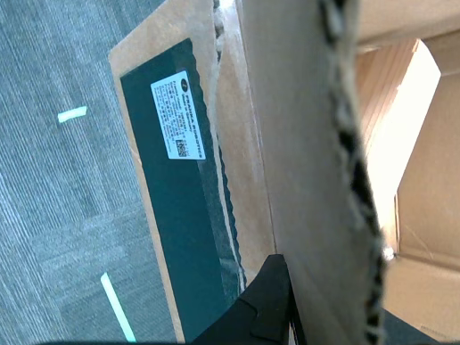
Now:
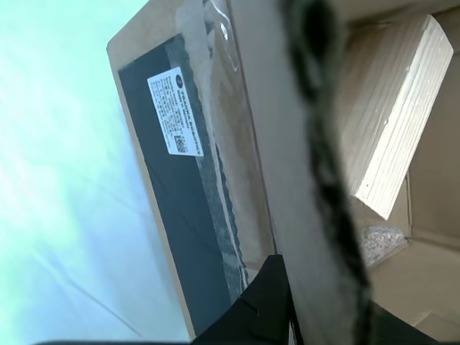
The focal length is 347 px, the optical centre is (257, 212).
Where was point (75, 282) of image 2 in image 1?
out of view
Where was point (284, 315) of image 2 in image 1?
on the gripper
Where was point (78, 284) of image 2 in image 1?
out of view
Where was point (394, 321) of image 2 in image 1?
on the gripper
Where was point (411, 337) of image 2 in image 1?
on the gripper
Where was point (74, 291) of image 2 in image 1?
out of view
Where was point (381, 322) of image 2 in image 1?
on the gripper
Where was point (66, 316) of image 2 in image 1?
out of view
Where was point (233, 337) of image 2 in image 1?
on the gripper
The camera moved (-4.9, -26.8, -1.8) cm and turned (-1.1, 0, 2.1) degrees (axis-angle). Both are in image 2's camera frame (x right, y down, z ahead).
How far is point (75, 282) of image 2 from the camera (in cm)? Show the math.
Match in image 1: out of view, so can't triangulate
Estimated depth ≈ 22.5 cm
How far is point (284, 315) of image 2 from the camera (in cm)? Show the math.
Match in image 1: it moves with the camera, so can't triangulate
Estimated depth ≈ 6.6 cm
